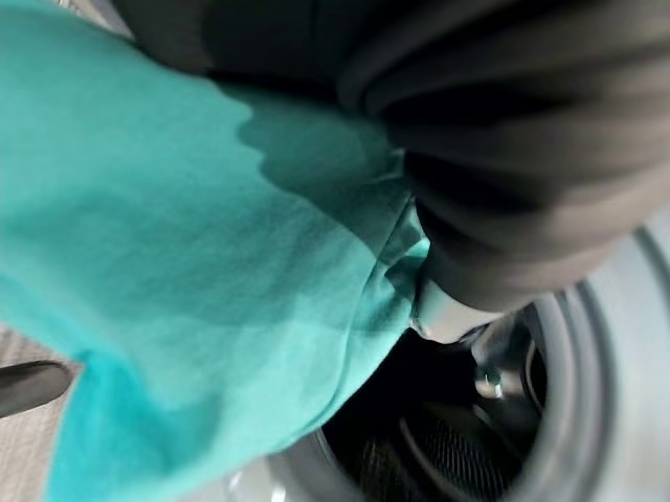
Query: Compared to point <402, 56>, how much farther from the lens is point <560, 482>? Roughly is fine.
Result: roughly 14 cm
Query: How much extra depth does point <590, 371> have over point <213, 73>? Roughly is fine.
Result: roughly 12 cm
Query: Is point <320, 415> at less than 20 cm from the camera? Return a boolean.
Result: true
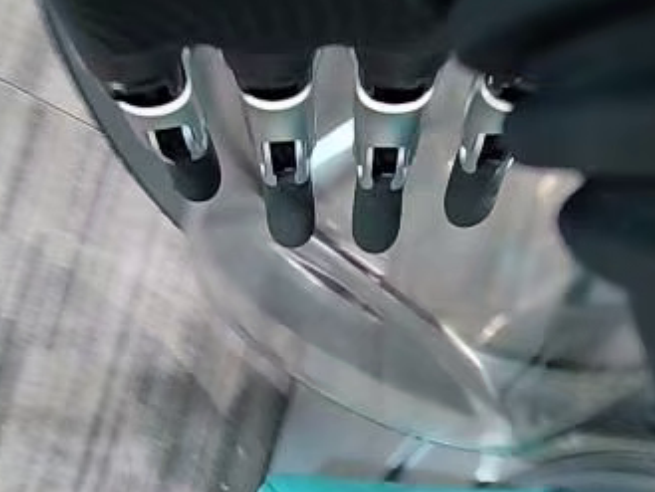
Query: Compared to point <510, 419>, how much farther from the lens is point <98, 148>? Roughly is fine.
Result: roughly 26 cm
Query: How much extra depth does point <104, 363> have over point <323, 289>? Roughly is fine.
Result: roughly 23 cm
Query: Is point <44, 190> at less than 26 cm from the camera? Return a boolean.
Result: false
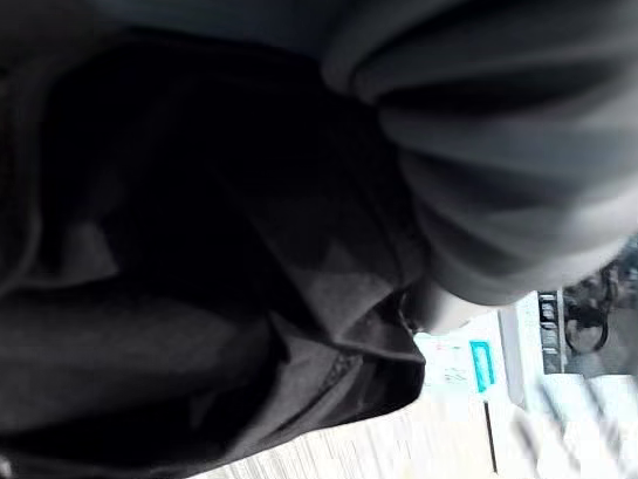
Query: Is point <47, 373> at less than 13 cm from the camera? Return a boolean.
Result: true
